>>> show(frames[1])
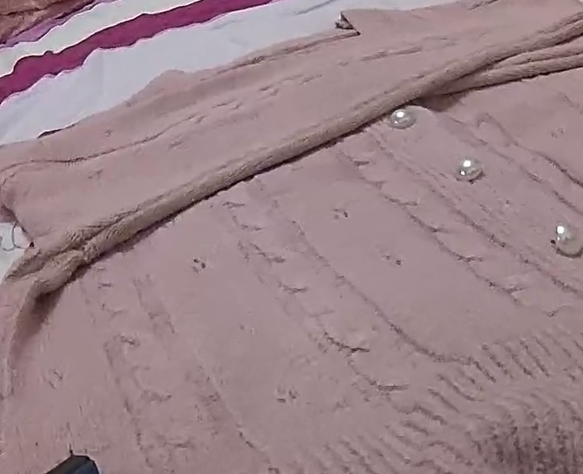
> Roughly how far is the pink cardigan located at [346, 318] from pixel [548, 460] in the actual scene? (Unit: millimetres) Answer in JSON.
{"value_mm": 98}
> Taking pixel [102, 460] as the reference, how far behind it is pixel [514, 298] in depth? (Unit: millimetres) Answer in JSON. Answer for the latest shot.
{"value_mm": 51}
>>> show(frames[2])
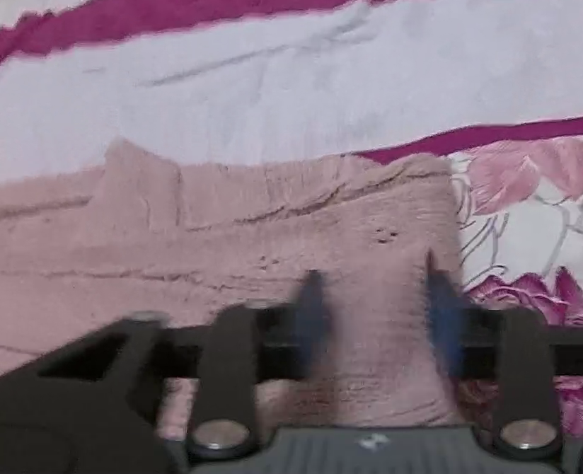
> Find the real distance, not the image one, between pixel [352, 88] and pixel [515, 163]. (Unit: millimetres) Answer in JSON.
{"value_mm": 116}
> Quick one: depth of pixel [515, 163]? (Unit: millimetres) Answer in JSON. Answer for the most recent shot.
{"value_mm": 218}
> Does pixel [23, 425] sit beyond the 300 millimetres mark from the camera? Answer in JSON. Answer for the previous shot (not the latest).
{"value": false}
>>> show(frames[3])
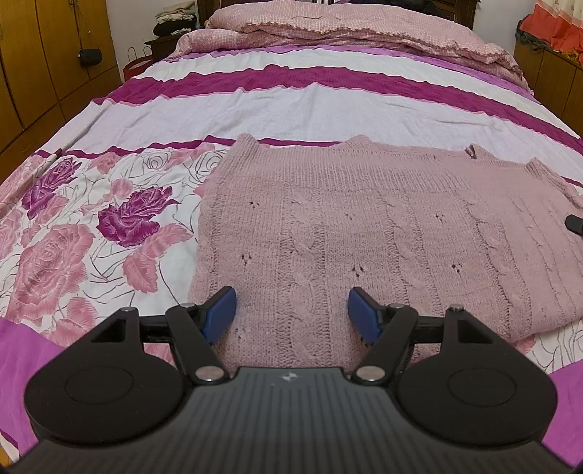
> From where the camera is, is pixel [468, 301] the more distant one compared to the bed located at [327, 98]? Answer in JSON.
{"value": false}
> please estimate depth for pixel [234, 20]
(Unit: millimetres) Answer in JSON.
{"value_mm": 889}
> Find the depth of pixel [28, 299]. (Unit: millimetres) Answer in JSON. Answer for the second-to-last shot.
{"value_mm": 213}
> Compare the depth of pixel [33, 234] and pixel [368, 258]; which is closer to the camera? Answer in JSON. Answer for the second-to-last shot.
{"value": "pixel [368, 258]"}
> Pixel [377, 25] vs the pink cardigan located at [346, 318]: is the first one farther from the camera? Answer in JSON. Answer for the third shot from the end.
{"value": true}
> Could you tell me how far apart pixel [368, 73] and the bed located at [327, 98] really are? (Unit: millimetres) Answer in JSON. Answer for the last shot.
{"value_mm": 247}
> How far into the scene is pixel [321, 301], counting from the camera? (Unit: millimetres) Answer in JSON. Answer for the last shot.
{"value_mm": 160}
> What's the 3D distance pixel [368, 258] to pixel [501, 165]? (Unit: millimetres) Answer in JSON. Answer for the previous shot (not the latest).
{"value_mm": 97}
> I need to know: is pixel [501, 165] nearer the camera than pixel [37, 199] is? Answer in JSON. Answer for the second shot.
{"value": true}
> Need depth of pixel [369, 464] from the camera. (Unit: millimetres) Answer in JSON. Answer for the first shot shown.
{"value_mm": 138}
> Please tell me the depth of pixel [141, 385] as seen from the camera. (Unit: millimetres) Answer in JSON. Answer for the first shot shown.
{"value_mm": 191}
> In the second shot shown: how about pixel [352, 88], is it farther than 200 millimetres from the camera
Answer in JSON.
{"value": true}
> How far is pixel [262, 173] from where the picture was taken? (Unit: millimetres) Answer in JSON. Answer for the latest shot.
{"value_mm": 235}
